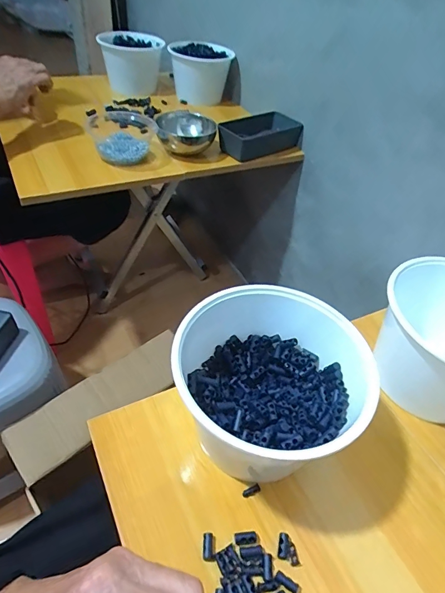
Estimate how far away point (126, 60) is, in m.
0.936
